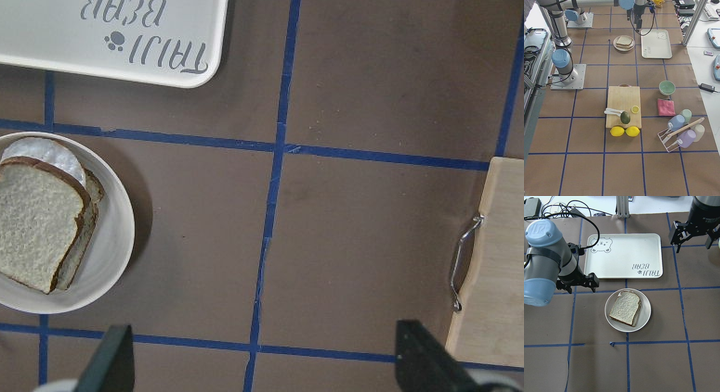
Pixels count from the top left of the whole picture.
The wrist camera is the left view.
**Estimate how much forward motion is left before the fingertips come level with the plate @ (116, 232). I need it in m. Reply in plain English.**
For the fingertips to be even with the plate @ (116, 232), the arm must advance 0.305 m.

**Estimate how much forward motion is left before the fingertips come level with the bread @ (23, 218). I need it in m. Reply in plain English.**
For the fingertips to be even with the bread @ (23, 218), the arm must advance 0.270 m.

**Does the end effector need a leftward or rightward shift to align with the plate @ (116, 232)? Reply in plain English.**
To reach the plate @ (116, 232), the hand has to go left.

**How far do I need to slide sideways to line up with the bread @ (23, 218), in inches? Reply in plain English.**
In the left-right direction, the bread @ (23, 218) is displaced from the claw by 8.6 in to the left.

